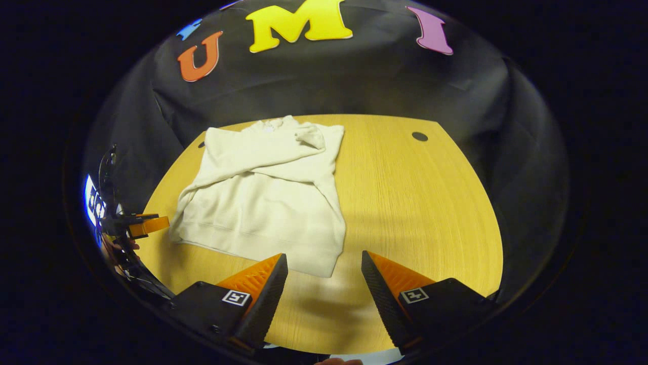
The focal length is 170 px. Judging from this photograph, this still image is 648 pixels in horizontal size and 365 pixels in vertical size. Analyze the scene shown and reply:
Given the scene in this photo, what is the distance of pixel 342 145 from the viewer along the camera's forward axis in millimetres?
429

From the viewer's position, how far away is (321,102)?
0.533 m

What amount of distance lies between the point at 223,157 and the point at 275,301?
422 mm

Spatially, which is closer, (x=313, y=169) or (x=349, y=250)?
(x=349, y=250)

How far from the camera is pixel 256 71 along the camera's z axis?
41.0 centimetres

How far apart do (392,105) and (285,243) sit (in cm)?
60.6

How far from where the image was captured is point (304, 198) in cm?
31.6

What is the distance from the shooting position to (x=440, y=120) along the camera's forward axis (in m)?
0.500

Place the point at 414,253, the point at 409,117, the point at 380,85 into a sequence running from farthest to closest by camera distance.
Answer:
the point at 409,117, the point at 380,85, the point at 414,253

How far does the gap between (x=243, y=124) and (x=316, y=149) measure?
46.7 cm

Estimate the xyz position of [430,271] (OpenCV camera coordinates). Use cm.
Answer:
(17.5, 15.9, 19.3)

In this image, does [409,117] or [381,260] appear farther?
[409,117]

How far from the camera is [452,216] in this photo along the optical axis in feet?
0.836

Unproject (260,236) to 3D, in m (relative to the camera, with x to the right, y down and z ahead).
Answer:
(-0.117, 0.104, 0.267)

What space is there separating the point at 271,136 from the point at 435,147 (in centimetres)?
52.0

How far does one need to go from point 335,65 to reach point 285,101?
249 mm

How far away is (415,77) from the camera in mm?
373

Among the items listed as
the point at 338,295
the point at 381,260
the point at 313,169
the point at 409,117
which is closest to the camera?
the point at 381,260

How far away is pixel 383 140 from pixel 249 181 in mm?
385

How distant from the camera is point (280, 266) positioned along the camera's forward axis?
0.121 metres

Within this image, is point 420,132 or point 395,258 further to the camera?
point 420,132

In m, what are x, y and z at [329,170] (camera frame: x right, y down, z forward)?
(0.010, -0.040, 0.340)

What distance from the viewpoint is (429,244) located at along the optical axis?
226 mm
